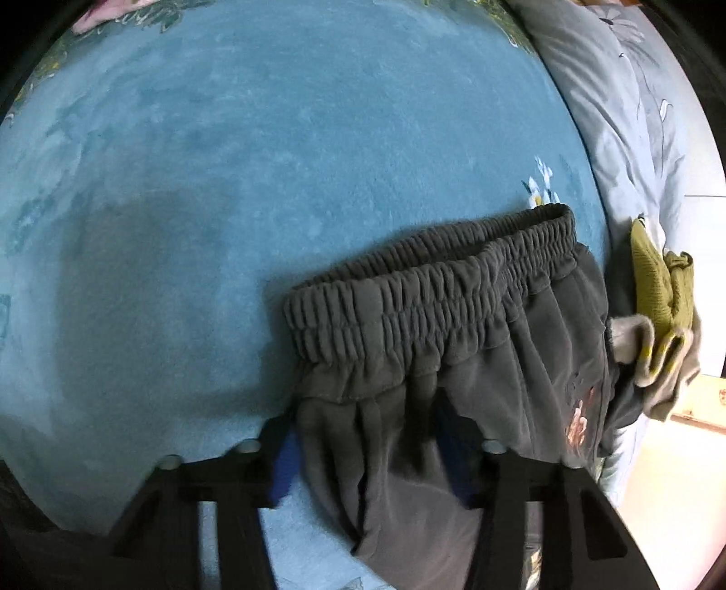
### Find the distance between point (172, 194) and the camera. I need it in inches.
4in

### Need depth of the blanket at (227, 182) from the camera. I need it in inches.
4in

### Which is nearest the camera out of point (446, 228) and point (441, 288)?
point (441, 288)

### Point (355, 213) and point (172, 194): distance in inches?
3in

### Of point (355, 213) and point (246, 199), which lies nearer to the camera?
point (246, 199)

### Work out how far point (441, 288) is from point (375, 431). I need it in inches.
3in

